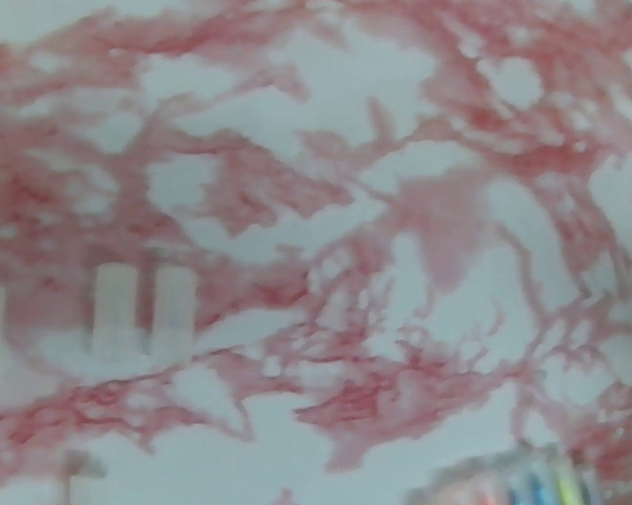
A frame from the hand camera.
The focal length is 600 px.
which one closer to camera, the spot at pixel (37, 239) or the spot at pixel (615, 16)?
=> The spot at pixel (37, 239) is in front.
What's the straight distance from the spot at pixel (290, 271) over to the spot at pixel (175, 295) (mm)? No need to be exact.
=> approx 50mm
what is distance between the spot at pixel (37, 239) and the spot at pixel (32, 61)
(in mm) No need to be exact.
=> 83mm or so.
Is the spot at pixel (290, 271) more distant from the camera than 100mm?
=> Yes
What is the direct line distance between the spot at pixel (615, 16) and the spot at pixel (278, 284) (mm)? No need to be exact.
=> They're about 381mm apart.
I'd like the distance from the camera to the spot at pixel (175, 295). (in mm) No need to be exact.
=> The spot at pixel (175, 295) sits about 227mm away.
